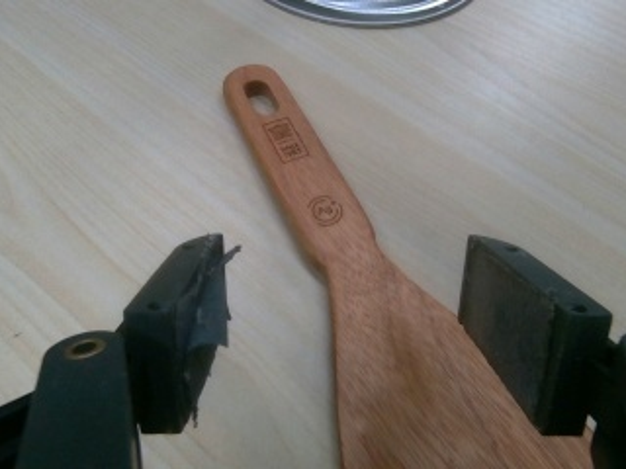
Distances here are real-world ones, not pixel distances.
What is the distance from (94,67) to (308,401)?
163 millimetres

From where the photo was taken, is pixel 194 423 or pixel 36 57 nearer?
pixel 194 423

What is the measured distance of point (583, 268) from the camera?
5.96 inches

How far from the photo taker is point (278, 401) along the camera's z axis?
0.124 meters

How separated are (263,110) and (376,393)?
4.64 inches

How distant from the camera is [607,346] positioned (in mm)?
67

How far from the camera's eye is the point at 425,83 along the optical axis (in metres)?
0.189

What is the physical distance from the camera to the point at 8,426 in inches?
2.31

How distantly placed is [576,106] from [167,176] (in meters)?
0.177

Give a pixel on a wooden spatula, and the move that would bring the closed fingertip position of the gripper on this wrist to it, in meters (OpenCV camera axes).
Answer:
(360, 323), offset (0.008, 0.020, 0.015)

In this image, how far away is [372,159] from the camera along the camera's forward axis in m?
0.167

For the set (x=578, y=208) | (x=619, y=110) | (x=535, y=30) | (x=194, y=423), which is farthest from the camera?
(x=535, y=30)

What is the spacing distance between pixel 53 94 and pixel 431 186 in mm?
158

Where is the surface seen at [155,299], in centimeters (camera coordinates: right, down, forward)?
(-2.5, 1.1, 6.8)

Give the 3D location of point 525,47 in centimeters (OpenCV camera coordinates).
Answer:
(10.2, -9.0, 20.6)

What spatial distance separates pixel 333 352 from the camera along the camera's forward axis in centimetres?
13.1

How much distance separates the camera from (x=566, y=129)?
0.182 meters

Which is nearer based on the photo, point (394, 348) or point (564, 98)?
point (394, 348)
